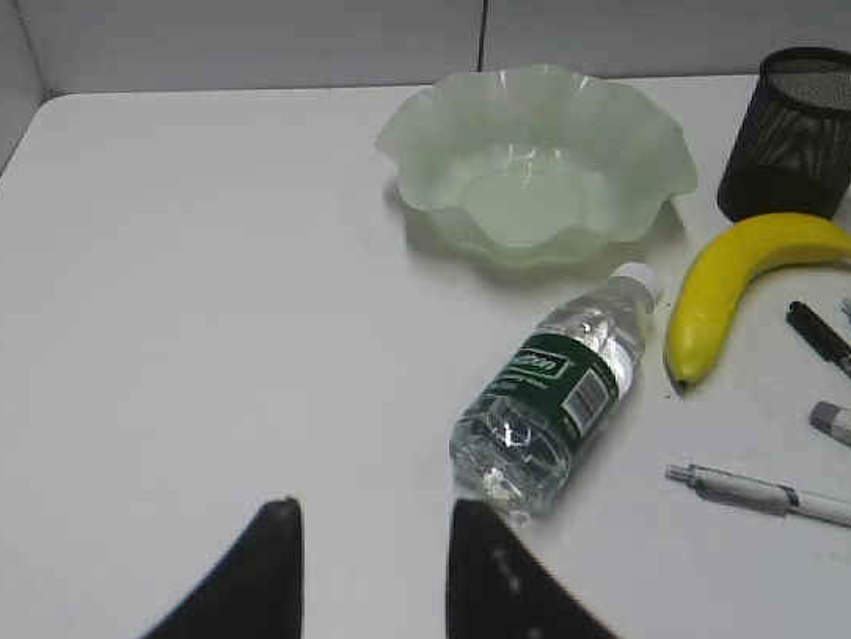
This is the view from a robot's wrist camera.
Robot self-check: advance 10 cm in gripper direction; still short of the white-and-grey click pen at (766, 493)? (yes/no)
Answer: yes
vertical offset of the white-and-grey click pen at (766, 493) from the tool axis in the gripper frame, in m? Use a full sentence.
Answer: In the gripper frame, the vertical correction needed to align with the white-and-grey click pen at (766, 493) is 0.135 m down.
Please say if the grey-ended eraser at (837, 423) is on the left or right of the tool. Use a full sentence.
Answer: Relative to the end effector, the grey-ended eraser at (837, 423) falls on the right.
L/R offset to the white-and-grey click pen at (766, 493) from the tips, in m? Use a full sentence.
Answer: With respect to the gripper tips, the lateral displacement of the white-and-grey click pen at (766, 493) is 0.203 m right.
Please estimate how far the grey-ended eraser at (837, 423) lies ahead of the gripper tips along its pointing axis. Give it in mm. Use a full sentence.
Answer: The approach depth from the fingertips to the grey-ended eraser at (837, 423) is about 280 mm.
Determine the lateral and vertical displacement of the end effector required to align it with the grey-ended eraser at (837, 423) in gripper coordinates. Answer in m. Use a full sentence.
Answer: Aligning the claw with the grey-ended eraser at (837, 423) in the gripper's own frame takes 0.254 m right and 0.113 m down.
